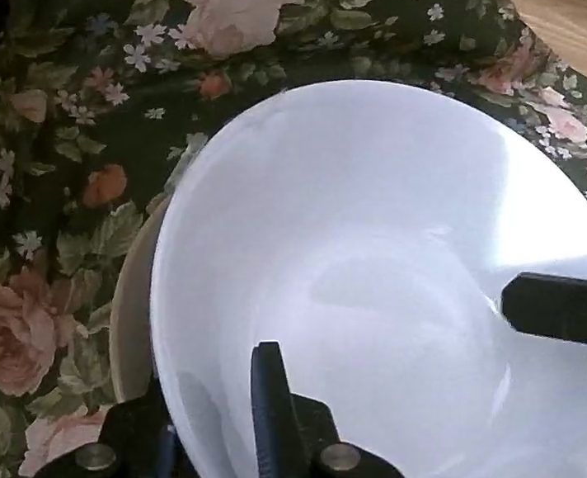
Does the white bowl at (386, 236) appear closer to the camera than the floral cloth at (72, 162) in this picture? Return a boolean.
true
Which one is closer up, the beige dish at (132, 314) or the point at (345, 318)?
beige dish at (132, 314)
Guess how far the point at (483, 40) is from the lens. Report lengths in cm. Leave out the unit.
30.6
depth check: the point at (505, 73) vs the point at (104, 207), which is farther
point at (505, 73)
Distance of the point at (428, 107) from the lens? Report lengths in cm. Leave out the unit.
15.4
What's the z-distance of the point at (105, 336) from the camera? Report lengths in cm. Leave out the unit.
17.3
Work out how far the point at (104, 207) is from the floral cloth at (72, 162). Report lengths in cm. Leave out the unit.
3.3
